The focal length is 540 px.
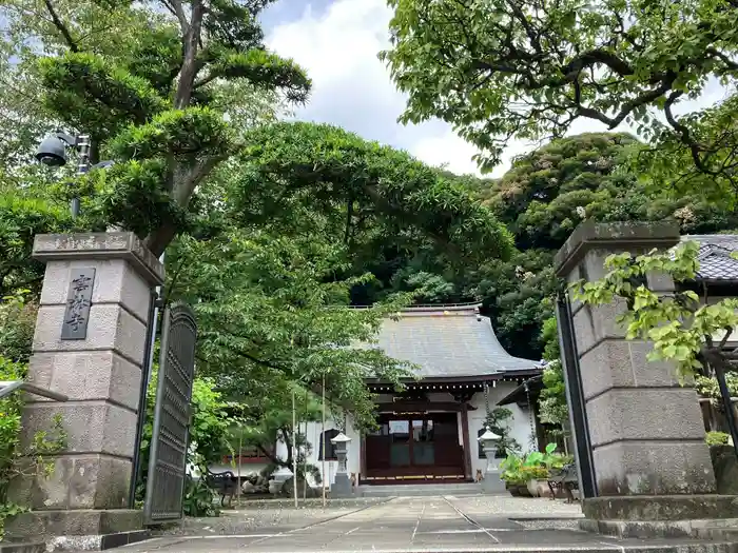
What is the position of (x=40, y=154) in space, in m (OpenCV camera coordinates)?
(-3.49, -1.30, 5.68)

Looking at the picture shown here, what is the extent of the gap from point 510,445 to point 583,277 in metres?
14.1

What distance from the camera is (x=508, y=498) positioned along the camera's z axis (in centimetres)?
1188

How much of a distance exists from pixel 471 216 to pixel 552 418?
26.2ft

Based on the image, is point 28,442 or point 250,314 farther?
point 250,314

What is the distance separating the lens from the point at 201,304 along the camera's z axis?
7574 millimetres

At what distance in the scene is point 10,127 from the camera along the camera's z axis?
9.90 m

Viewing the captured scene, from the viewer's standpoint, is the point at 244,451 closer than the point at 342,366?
No

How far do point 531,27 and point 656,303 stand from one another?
2991 mm

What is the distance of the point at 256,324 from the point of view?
25.0ft

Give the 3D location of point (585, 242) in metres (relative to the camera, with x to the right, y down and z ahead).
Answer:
(1.62, -0.25, 4.01)

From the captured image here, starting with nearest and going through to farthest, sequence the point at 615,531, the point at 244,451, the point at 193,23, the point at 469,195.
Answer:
the point at 615,531 < the point at 469,195 < the point at 193,23 < the point at 244,451

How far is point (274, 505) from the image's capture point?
11.1 meters

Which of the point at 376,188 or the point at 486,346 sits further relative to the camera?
the point at 486,346

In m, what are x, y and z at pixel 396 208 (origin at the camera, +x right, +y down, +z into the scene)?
(0.27, -0.65, 5.10)

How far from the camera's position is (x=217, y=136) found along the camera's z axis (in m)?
5.00

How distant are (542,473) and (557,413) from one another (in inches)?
61.0

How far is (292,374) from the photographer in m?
8.78

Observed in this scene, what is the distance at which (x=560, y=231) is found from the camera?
26359mm

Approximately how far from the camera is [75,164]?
8.51m

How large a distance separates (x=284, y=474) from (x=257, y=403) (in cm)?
719

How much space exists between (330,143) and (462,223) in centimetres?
145

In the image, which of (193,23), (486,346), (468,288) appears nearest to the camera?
(193,23)
